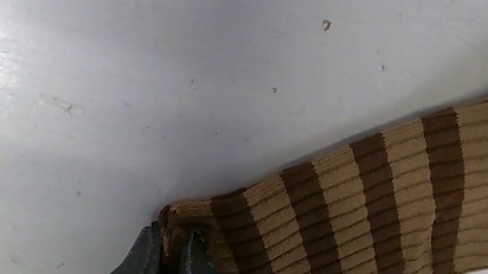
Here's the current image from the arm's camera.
The approach-axis offset between the TCP and the brown-and-tan striped fabric sock at x=448, y=193 is two centimetres.
With respect to the fingers, the brown-and-tan striped fabric sock at x=448, y=193 is located on the right.
